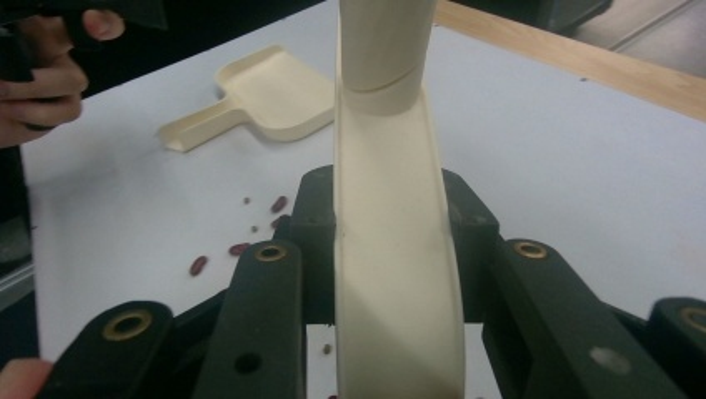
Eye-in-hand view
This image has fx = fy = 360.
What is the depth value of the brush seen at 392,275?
I'd say 0.075 metres.
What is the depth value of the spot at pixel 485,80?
I'd say 0.371 metres.
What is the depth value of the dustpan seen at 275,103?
I'd say 0.392 metres.
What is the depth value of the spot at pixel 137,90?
I'd say 0.459 metres.
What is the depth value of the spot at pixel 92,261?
I'd say 0.282 metres.
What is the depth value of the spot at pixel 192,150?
I'd say 0.360 metres.
